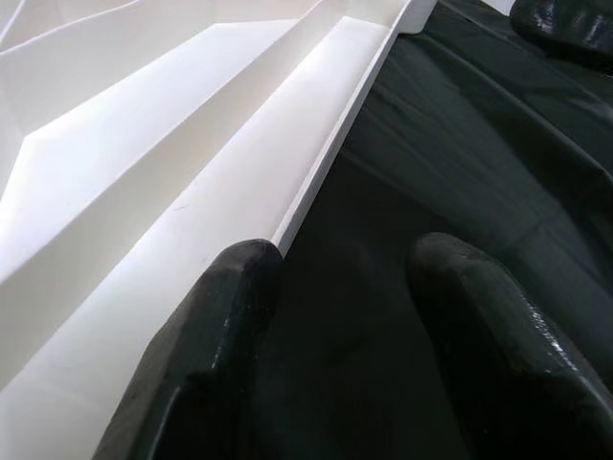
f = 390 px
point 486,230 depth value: 199mm
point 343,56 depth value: 279mm
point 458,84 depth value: 307mm
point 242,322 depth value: 64mm
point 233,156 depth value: 189mm
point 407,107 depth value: 266mm
